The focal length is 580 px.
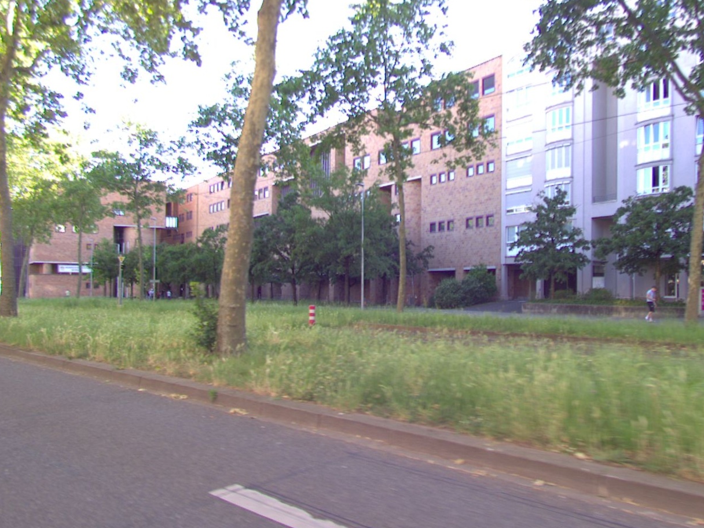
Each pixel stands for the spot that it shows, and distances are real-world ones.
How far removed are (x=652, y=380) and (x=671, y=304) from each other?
28.6 meters

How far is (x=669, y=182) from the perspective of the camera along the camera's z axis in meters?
35.0

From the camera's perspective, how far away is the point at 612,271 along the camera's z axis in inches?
1587

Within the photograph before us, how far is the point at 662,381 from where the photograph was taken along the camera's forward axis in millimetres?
6108

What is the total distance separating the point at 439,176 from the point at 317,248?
52.6ft

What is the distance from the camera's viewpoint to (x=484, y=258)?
4798 centimetres

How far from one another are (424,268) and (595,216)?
49.4ft

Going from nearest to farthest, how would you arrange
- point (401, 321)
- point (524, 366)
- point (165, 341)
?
1. point (524, 366)
2. point (165, 341)
3. point (401, 321)

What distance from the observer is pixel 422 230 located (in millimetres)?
54916

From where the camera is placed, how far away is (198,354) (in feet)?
34.3

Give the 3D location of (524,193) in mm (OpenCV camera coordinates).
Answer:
(13622, -5403, 44906)

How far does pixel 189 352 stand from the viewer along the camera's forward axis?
422 inches

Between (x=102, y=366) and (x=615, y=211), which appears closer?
(x=102, y=366)

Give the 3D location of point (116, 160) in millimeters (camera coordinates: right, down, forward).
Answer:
(-16157, -6920, 41129)

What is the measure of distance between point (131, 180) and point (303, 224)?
38.0 ft

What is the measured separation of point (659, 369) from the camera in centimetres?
671

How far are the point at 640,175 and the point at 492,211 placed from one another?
12.7 metres

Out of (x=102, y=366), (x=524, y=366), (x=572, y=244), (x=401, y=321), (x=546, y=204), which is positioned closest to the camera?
(x=524, y=366)

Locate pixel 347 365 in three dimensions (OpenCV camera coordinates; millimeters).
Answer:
(-49, 1410, 8265)

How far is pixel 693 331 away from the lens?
1352 centimetres

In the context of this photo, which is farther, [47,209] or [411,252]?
[411,252]

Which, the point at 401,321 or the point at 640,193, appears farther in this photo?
the point at 640,193

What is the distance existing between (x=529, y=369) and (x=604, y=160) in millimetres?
39089
